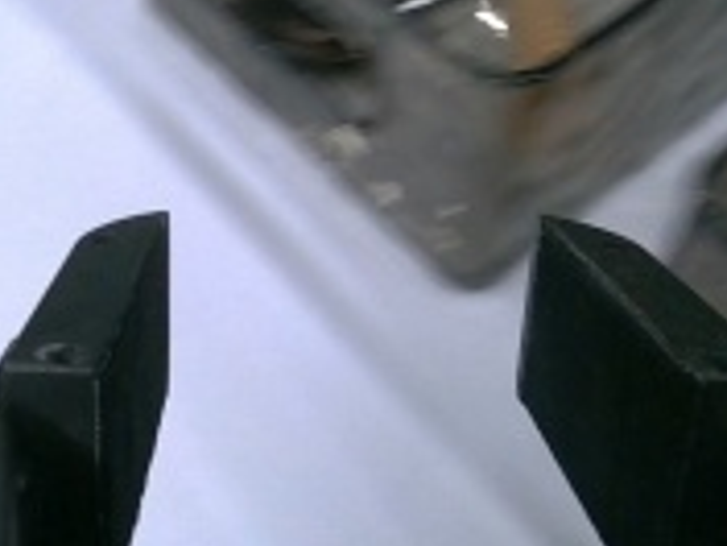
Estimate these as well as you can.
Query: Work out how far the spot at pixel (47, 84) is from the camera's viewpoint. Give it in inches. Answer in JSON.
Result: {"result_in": 10.4}
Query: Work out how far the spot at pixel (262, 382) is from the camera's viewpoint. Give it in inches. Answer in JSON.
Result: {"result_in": 8.4}
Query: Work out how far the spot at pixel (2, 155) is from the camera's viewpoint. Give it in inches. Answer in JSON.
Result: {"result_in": 9.8}
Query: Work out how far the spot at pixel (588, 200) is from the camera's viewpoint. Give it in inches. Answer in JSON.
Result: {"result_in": 9.2}
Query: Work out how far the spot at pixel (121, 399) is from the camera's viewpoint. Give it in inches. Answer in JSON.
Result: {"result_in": 3.0}
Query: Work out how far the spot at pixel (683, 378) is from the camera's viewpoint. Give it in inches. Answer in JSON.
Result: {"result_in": 2.9}
